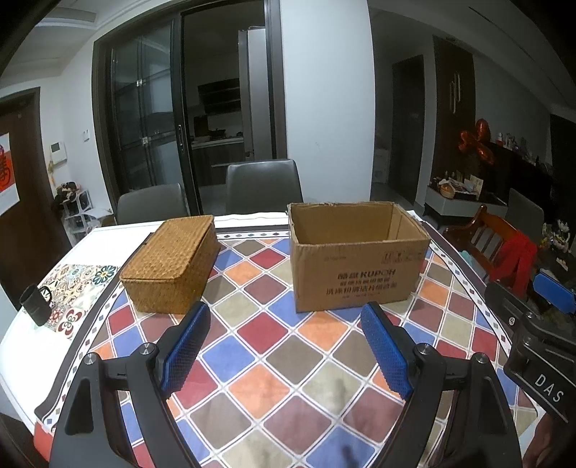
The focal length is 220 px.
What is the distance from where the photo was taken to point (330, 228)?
1.501 ft

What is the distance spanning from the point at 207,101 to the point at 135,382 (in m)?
3.870

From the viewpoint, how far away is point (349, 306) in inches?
15.28

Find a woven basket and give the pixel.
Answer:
[169, 263]

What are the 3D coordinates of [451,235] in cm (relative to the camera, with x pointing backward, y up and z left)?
(-71.9, 3.9, -67.8)

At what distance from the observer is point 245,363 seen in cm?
30.7

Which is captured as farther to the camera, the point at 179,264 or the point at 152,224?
the point at 152,224

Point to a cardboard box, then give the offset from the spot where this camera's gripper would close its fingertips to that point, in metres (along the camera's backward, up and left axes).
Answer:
(360, 266), offset (-0.201, 0.000, -0.118)

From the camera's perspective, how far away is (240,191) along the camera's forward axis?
3.588 feet

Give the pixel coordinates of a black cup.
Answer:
(34, 304)

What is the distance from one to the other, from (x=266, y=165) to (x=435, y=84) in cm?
228.4

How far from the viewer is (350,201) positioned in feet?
5.075

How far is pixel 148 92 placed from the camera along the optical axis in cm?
114.5

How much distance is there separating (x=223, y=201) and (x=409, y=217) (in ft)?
9.078

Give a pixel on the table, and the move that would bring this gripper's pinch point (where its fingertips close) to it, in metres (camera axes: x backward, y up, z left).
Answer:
(252,360), offset (-0.181, -0.147, 0.051)

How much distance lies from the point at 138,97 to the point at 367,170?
6.085 ft

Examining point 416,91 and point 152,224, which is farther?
point 416,91

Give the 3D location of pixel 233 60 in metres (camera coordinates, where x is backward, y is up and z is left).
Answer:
(-2.453, 2.821, 0.797)

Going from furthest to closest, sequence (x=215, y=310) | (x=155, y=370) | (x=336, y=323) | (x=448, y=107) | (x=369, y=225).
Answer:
(x=448, y=107) > (x=369, y=225) > (x=215, y=310) > (x=336, y=323) > (x=155, y=370)

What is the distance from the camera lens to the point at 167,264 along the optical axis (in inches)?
14.96

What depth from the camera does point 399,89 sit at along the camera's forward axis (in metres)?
2.419
